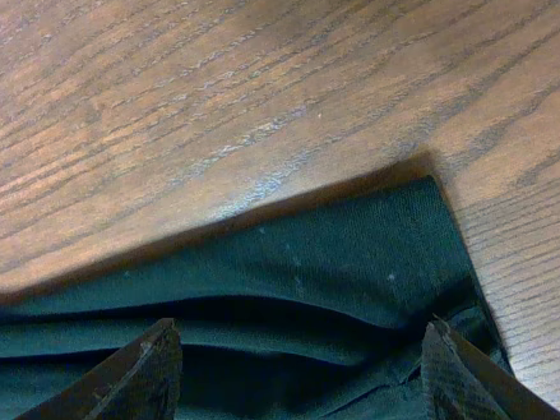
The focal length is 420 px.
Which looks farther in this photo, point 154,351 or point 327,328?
point 327,328

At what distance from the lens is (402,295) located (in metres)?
0.193

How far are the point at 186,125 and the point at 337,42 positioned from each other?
3.04 inches

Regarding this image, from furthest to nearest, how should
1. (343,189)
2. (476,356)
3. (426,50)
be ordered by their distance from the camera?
(343,189)
(426,50)
(476,356)

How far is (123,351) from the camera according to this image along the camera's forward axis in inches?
3.05

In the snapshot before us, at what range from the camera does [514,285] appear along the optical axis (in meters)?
0.185

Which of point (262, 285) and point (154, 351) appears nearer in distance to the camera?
point (154, 351)

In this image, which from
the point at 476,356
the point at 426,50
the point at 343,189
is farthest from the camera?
the point at 343,189

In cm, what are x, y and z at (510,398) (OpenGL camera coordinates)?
(3.5, -2.8, -6.0)

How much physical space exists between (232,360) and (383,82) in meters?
0.156

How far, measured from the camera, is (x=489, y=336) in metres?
0.189

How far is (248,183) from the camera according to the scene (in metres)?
0.195

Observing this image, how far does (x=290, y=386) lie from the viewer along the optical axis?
21.3 centimetres

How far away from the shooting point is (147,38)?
18.6 cm

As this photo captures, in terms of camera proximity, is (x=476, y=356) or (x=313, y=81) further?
(x=313, y=81)

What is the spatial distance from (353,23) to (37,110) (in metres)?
0.155

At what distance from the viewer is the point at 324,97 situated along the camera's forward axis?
0.178m

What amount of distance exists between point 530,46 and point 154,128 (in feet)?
0.542

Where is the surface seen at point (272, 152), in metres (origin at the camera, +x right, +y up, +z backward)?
(-0.003, 0.026, -0.189)

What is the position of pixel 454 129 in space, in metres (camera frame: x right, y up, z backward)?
(0.075, 0.034, -0.172)

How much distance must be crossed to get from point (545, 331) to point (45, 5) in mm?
275

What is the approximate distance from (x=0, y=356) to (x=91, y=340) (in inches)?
2.39

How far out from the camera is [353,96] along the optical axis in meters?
0.176
